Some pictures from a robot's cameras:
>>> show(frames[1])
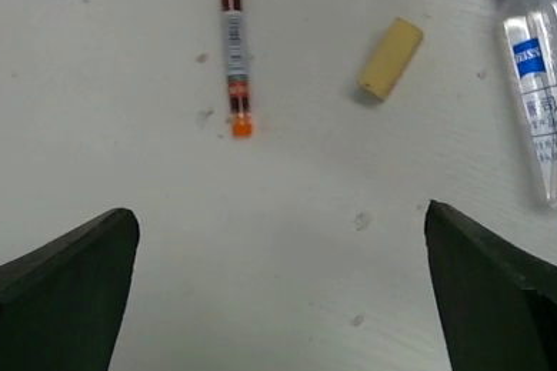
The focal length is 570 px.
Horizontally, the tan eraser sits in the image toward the right.
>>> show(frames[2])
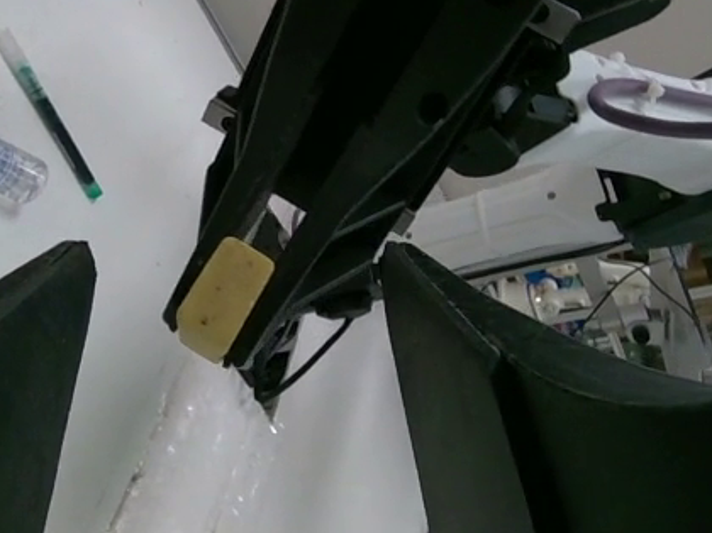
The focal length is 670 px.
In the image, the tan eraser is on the left.
